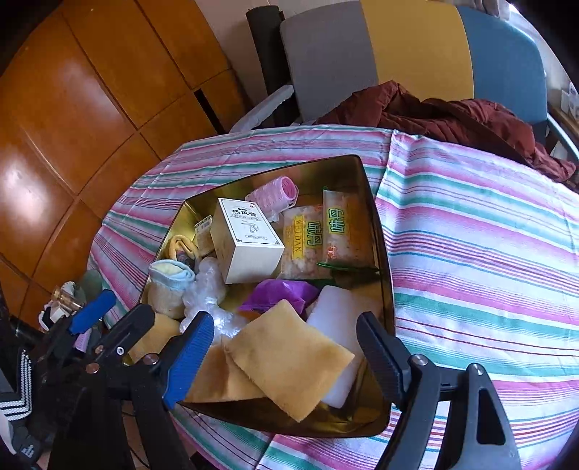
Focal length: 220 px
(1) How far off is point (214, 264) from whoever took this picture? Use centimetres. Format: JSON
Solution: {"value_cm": 23.5}
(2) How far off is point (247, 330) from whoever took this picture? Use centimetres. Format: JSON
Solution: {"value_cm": 13.9}
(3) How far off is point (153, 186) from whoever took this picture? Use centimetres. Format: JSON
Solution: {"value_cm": 59.6}
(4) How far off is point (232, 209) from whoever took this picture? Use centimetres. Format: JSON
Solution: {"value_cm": 23.9}
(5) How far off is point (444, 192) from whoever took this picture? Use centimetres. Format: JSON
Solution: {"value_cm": 22.4}
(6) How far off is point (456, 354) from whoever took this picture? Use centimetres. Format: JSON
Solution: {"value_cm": 13.4}
